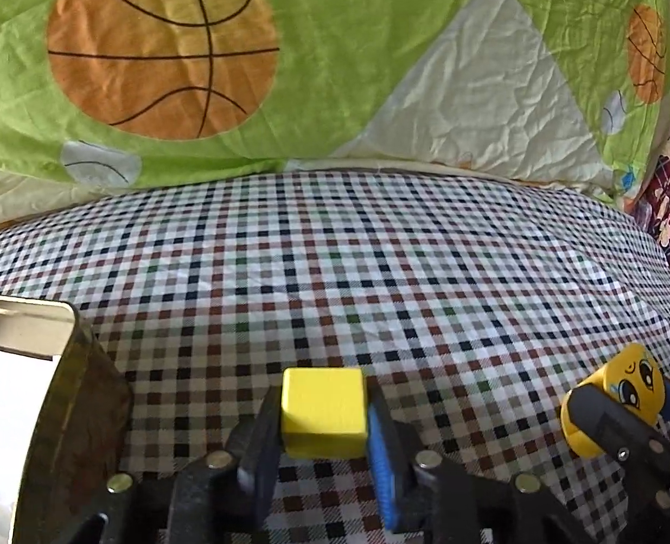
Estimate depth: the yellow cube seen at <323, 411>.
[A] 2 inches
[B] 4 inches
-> [B]
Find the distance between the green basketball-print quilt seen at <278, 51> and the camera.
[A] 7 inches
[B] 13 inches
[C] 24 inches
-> [A]
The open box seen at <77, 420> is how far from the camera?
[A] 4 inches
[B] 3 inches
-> [B]
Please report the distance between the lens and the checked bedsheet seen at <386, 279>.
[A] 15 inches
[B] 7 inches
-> [B]
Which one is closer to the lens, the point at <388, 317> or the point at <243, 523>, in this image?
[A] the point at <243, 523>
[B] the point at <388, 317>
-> [A]
